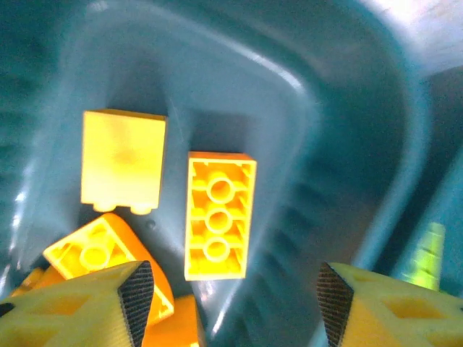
To get to the orange-yellow lego located at (221, 177), does the small orange-yellow plastic brick located at (105, 243) need to travel up or down in the frame? up
Sideways direction to move the gripper away from the small orange-yellow plastic brick located at (105, 243)? right
in this photo, which way does the small orange-yellow plastic brick located at (105, 243) have to slide to end up at the orange-yellow lego located at (221, 177): right or left? right
